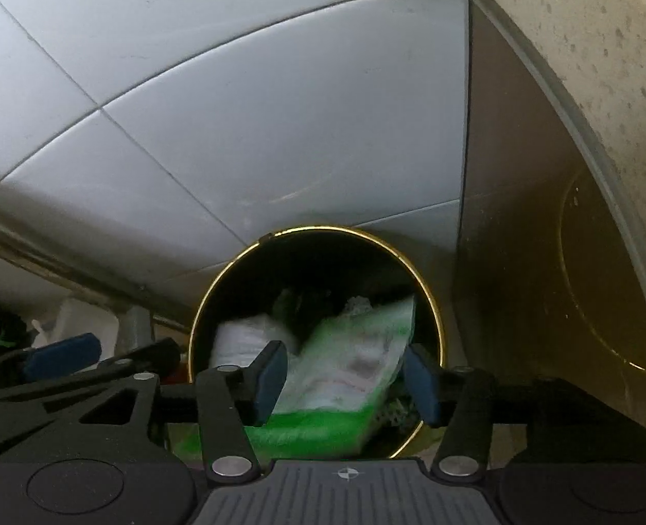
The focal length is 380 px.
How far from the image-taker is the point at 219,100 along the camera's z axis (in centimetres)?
30.1

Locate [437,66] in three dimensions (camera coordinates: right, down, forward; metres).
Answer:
(0.096, -0.169, 0.288)

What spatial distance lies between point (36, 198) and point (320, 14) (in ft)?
1.188

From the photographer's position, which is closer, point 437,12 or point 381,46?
point 437,12

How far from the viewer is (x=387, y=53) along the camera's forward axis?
275 mm

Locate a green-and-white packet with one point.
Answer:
(349, 374)

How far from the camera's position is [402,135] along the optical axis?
36.8 cm

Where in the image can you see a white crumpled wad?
(246, 338)

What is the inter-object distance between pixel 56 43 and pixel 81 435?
0.299 metres

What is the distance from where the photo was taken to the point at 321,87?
11.95 inches

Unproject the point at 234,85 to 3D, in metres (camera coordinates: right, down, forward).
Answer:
(-0.075, -0.147, 0.289)

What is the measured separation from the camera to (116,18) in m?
0.207

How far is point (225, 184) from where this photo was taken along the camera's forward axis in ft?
1.321

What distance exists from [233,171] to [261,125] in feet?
0.232

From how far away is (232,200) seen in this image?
43.0 cm

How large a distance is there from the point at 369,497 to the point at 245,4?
0.285 m

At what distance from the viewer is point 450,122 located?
1.157 ft

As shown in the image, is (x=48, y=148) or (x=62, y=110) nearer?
(x=62, y=110)

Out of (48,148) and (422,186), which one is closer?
(48,148)
